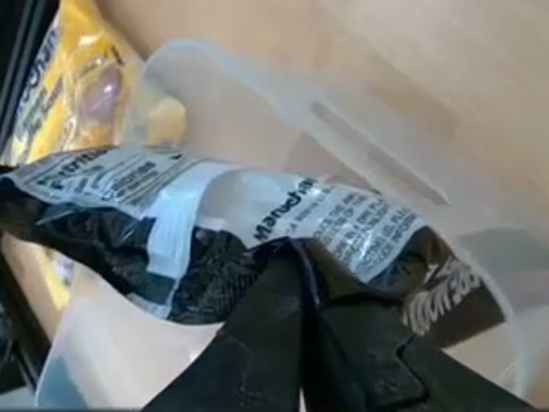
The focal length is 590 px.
> please estimate depth for the spot at pixel (374, 392)
Use mm. Roughly is fine. Digits only.
64
> Check whether the spot at pixel (2, 314) lies at a greater depth than the spot at pixel (540, 110). (Y/N)
Y
> How far is the spot at pixel (299, 30) from where the picture was taken? Use mm. Roughly is fine. Digits only.
237
> Along the viewing direction, how far away is the spot at pixel (96, 303)? Use mm. Roughly is fine. Digits only.
354
> Looking at this photo, what's the depth of the spot at pixel (537, 260)? Use mm. Roughly is fine. Digits only.
188
> how far is the spot at pixel (537, 260) from the spot at pixel (2, 314) in real life
Use mm. Roughly is fine. Digits only.
352
> distance camera the spot at pixel (308, 107)
Use mm. Roughly is fine. Digits only.
232
